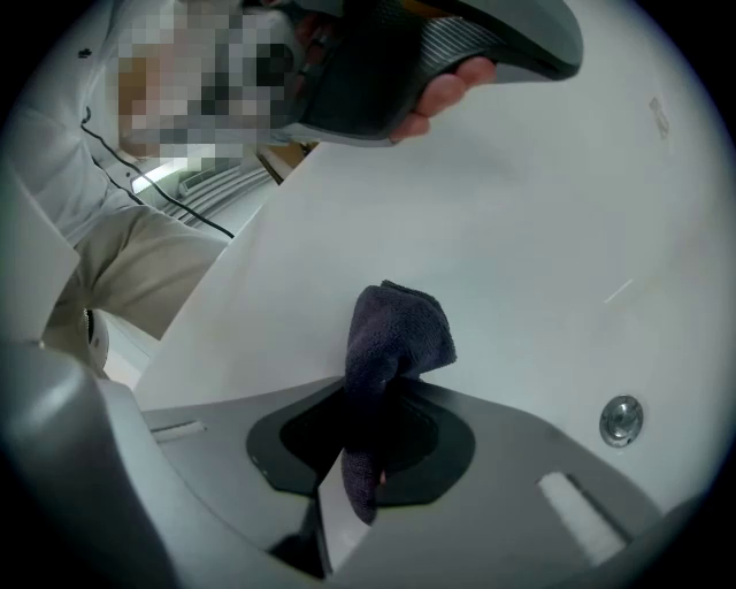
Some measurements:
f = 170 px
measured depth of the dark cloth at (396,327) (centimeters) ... 9.0
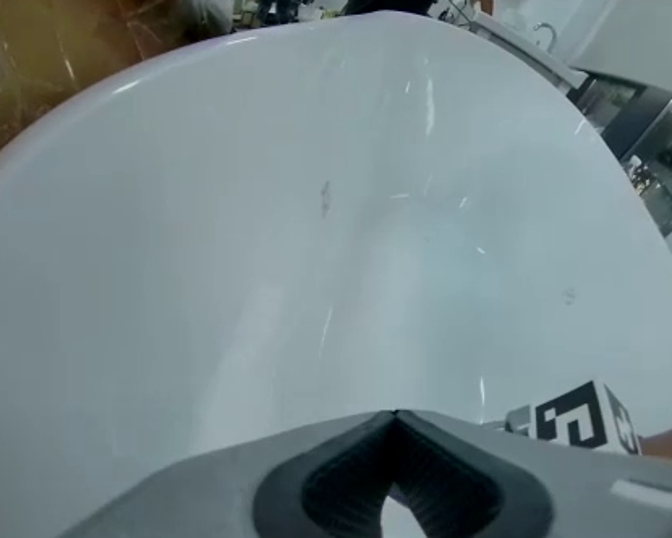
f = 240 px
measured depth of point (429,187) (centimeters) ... 71.8
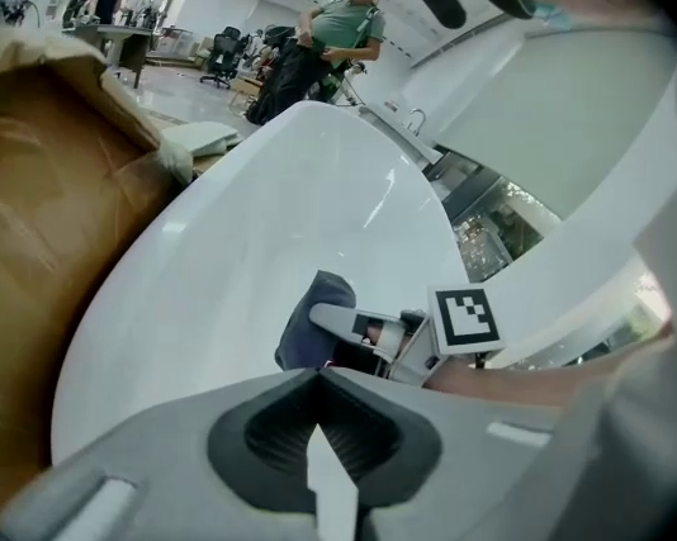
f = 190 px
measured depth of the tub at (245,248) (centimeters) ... 41.8
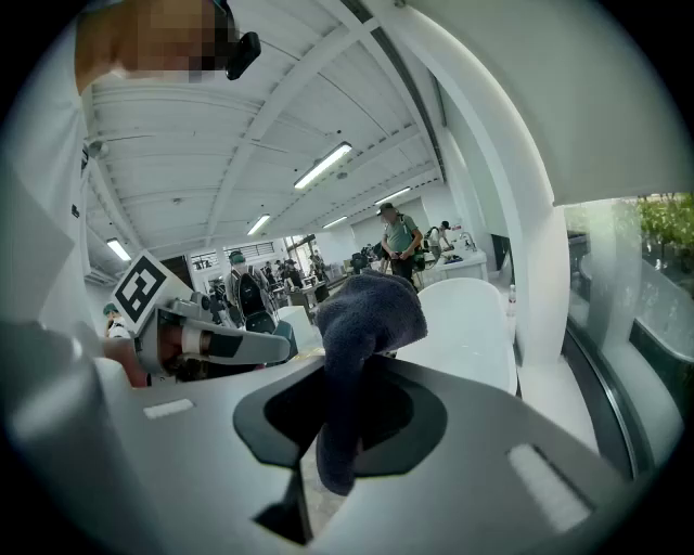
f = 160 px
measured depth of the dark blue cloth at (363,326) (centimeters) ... 8.2
